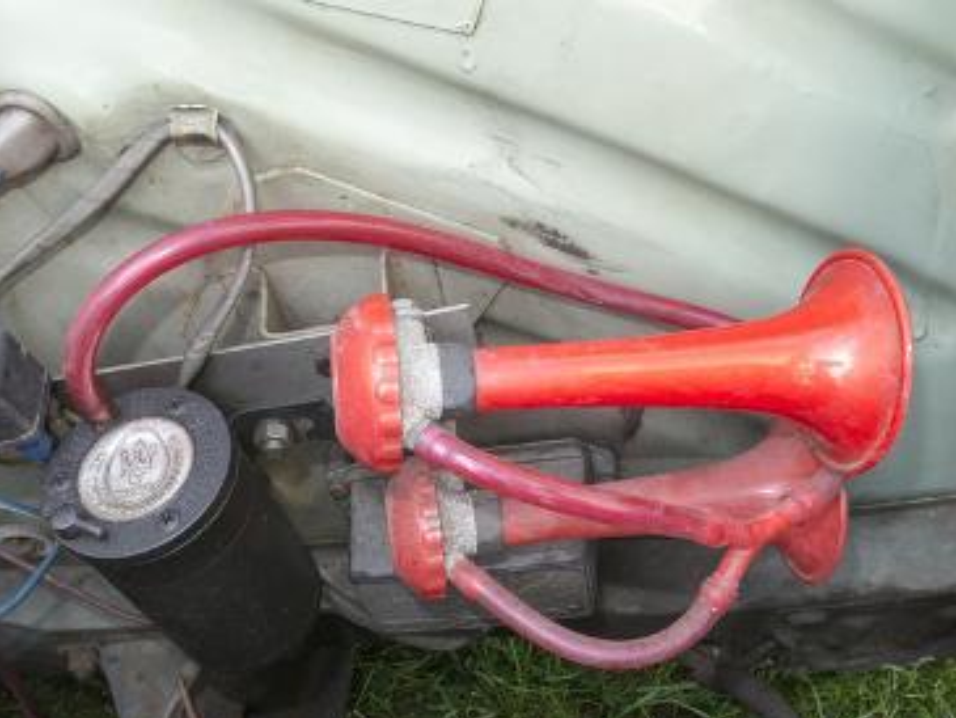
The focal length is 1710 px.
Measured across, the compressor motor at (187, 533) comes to 58 millimetres.
